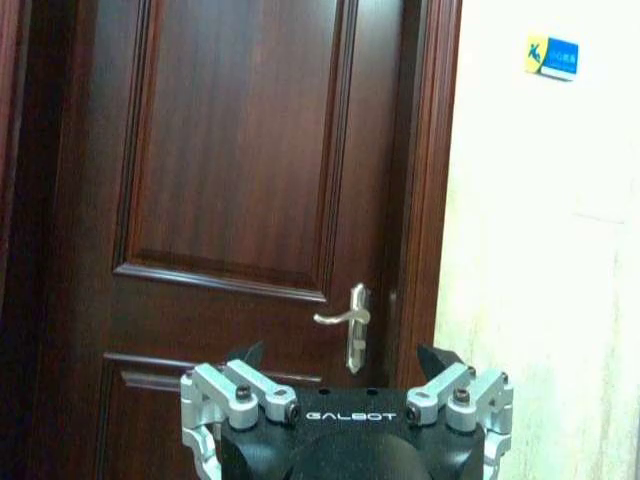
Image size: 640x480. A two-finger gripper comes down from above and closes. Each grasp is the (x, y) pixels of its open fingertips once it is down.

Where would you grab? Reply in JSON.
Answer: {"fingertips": [[339, 326], [340, 304]]}

